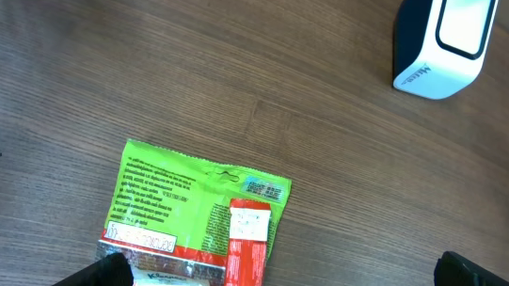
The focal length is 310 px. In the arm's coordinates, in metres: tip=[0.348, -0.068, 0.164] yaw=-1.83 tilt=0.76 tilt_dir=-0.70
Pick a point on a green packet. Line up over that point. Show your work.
Green packet: at (176, 188)
Spot straight below the gripper: (208, 244)
Error right in the picture ≈ -0.026 m
Error up in the picture ≈ 0.043 m
Picture right, in the arm's axes = (cos(yaw), sin(yaw)) = (cos(-1.83), sin(-1.83)) = (-0.256, -0.967)
Picture up, in the arm's axes = (-sin(yaw), cos(yaw)) = (0.967, -0.256)
Move = error right * picture right + error up * picture up = -0.026 * (-0.256, -0.967) + 0.043 * (0.967, -0.256) = (0.048, 0.014) m
Goal = tip + move = (0.348, -0.068) + (0.048, 0.014) = (0.396, -0.054) m
Length of the move = sqrt(0.048^2 + 0.014^2) = 0.050 m
Lined up already (within 0.02 m)? 0.050 >= 0.02, so no
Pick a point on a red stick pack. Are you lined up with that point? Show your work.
Red stick pack: at (249, 222)
Spot straight below the gripper: (208, 244)
Error right in the picture ≈ 0.031 m
Error up in the picture ≈ 0.017 m
Picture right, in the arm's axes = (cos(yaw), sin(yaw)) = (cos(-1.83), sin(-1.83)) = (-0.256, -0.967)
Picture up, in the arm's axes = (-sin(yaw), cos(yaw)) = (0.967, -0.256)
Move = error right * picture right + error up * picture up = 0.031 * (-0.256, -0.967) + 0.017 * (0.967, -0.256) = (0.009, -0.034) m
Goal = tip + move = (0.348, -0.068) + (0.009, -0.034) = (0.357, -0.102) m
Length of the move = sqrt(0.009^2 + (-0.034)^2) = 0.035 m
Lined up (within 0.02 m)? 0.035 >= 0.02, so no
